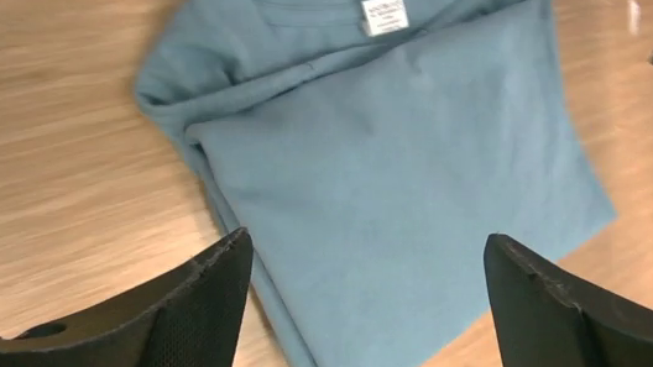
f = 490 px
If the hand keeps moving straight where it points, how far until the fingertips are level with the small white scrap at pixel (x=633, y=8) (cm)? 28.6 cm.
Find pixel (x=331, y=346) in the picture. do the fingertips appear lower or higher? Higher.
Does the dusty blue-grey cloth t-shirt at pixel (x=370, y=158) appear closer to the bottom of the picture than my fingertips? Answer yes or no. No.
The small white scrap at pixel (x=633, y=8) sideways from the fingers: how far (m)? Right: 0.215 m.
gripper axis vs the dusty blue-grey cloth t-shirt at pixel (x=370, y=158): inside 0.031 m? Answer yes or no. No.
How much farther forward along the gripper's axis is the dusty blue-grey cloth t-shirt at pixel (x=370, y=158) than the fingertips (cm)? 8.8 cm.
